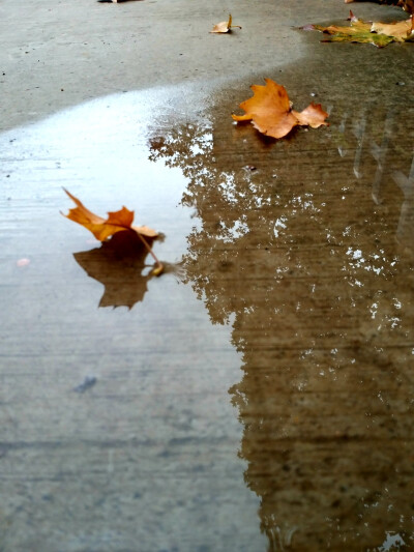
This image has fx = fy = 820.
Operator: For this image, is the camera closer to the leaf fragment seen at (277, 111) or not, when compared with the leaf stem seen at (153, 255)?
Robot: no
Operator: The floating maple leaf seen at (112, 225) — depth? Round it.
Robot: 0.79 metres
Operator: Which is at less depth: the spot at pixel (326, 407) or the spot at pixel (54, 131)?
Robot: the spot at pixel (326, 407)
